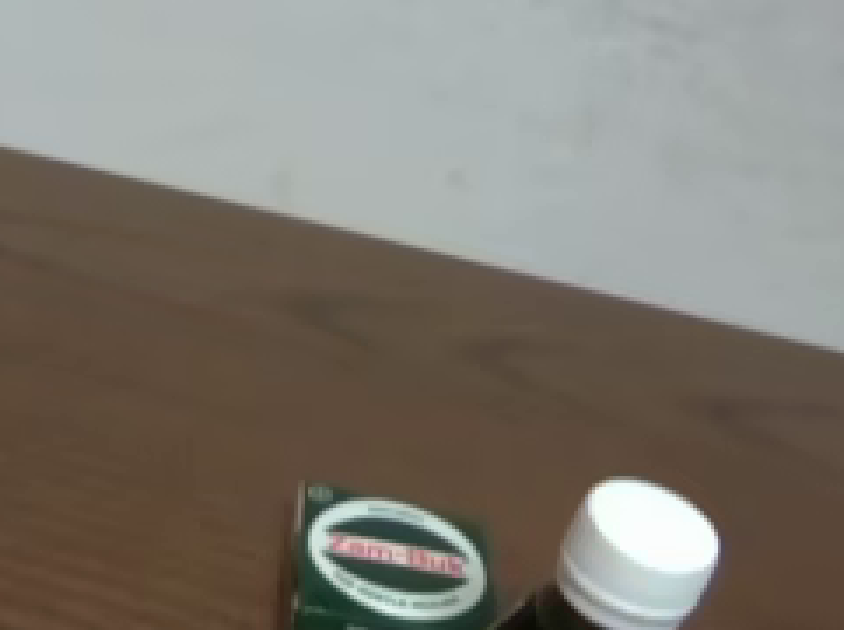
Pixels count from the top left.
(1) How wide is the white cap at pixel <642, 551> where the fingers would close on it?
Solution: About 2.9 cm.
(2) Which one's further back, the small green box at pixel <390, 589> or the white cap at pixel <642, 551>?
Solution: The small green box.
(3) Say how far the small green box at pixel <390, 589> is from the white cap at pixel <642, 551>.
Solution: About 11.5 cm.
